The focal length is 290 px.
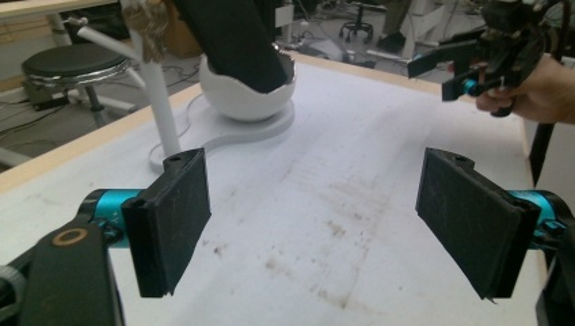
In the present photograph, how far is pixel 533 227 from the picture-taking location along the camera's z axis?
6.5cm

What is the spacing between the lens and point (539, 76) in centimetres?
32.5

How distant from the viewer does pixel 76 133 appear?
155.9 centimetres

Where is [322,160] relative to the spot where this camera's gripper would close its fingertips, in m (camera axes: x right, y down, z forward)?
(0.037, -0.008, 0.277)

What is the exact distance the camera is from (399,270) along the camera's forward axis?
0.256 meters

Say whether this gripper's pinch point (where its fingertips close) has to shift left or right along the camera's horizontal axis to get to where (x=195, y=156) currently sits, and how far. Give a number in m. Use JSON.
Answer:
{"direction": "left", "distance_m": 0.040}

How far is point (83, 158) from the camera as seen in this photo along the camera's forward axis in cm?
36.8

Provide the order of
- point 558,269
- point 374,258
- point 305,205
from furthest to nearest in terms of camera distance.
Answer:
1. point 305,205
2. point 374,258
3. point 558,269

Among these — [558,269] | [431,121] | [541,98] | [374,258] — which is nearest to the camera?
[558,269]

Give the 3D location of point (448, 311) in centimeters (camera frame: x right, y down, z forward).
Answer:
(12.7, 11.7, 22.8)

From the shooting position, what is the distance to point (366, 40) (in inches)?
120.60

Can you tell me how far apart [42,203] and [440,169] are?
1.230ft

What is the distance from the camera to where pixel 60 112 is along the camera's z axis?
1734 millimetres

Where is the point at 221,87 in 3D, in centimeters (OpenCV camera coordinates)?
(-8.2, -9.5, 37.3)

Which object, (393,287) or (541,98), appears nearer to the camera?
(393,287)

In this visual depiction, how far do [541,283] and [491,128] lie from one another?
0.292m

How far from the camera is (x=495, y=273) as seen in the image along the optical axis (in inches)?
2.74

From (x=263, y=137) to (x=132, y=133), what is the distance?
0.188 meters

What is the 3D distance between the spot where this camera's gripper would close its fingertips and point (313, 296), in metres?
0.158

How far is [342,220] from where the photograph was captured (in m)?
0.304

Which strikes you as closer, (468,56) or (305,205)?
(305,205)

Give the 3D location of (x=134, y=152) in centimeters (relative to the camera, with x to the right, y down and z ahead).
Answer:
(-19.8, -1.2, 38.3)

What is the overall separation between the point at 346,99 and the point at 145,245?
0.506 meters

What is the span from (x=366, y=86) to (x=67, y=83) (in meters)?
0.906

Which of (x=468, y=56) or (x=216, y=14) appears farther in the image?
(x=468, y=56)

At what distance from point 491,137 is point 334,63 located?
15.93 inches

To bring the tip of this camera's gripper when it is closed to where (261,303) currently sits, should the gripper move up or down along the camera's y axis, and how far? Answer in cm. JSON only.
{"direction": "down", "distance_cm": 10.4}
